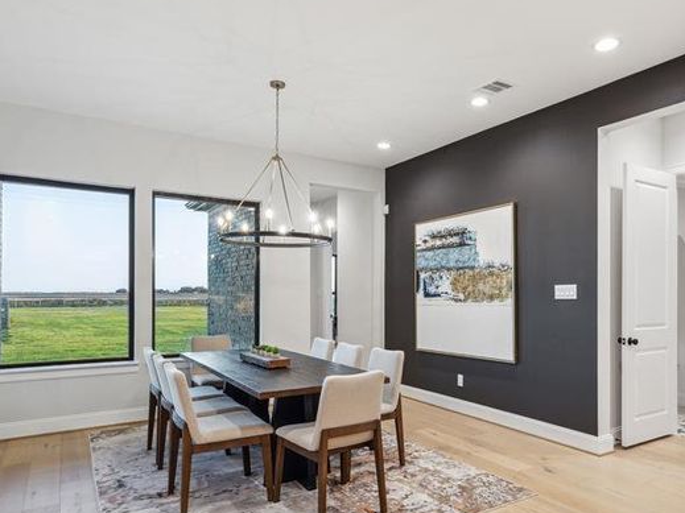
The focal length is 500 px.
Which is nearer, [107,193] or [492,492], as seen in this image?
[492,492]

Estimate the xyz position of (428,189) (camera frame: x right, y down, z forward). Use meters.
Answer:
(1.04, -0.78, 5.95)

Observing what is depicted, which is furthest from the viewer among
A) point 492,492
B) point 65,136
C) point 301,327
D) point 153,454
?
point 301,327

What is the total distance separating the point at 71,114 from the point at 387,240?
3734 millimetres

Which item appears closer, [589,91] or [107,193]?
[589,91]

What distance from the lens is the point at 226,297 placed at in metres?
5.62

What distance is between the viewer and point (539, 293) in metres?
4.47

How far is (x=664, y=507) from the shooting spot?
2.81 metres

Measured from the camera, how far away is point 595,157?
4033mm

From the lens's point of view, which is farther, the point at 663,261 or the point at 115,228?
the point at 115,228

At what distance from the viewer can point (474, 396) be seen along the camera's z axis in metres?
5.09

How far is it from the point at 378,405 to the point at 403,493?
729 millimetres

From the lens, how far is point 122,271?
512 centimetres

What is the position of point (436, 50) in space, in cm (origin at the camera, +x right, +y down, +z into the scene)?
(65, -140, 348)

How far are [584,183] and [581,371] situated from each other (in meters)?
1.58

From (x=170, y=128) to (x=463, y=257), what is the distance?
3.30m

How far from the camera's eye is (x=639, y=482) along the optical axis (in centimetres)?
320

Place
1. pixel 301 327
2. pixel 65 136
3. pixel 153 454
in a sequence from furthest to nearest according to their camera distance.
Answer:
pixel 301 327
pixel 65 136
pixel 153 454

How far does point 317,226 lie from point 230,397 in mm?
1494

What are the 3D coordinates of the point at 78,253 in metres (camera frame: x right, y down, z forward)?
(-2.53, 0.00, 4.99)

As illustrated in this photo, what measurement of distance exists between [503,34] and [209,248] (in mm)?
3644

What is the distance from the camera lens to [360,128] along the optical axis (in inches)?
201

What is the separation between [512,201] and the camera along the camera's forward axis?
4808 millimetres
